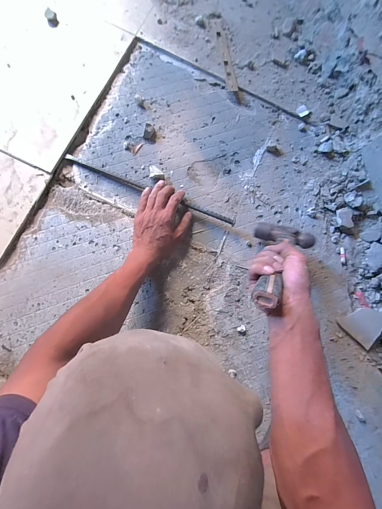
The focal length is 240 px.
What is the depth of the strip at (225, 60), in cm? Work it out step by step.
Edges: (217, 19), (236, 99)
Actual size ≈ 20.0 cm
Size in pixels = √((236 - 217)² + (99 - 19)²) = 82 px
Depth = focal length × actual size / size in pixels = 240 × 20.0 / 82 = 58.5 cm
